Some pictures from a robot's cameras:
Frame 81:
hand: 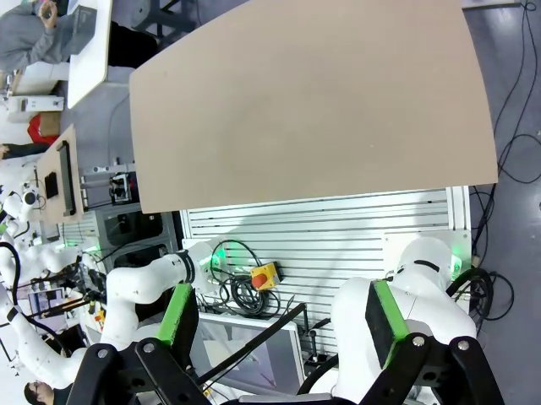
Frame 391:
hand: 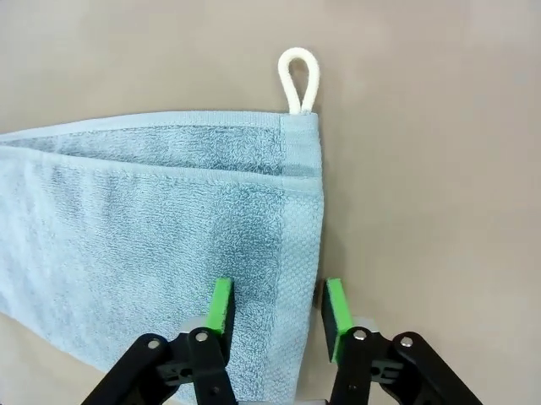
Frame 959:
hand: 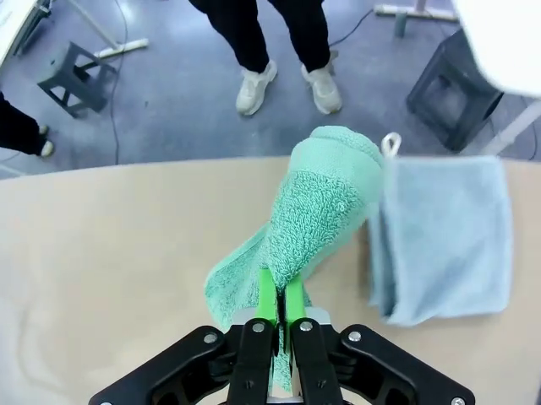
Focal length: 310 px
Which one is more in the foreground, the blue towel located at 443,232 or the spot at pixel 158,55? the blue towel located at 443,232
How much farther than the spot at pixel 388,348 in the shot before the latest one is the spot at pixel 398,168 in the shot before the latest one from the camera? around 1.6 inches
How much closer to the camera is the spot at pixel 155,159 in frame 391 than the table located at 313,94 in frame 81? 21.5 inches
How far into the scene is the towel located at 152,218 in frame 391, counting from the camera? around 6.4 inches
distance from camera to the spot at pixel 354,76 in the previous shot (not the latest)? around 5.2 inches
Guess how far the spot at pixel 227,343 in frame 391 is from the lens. around 4.3 inches
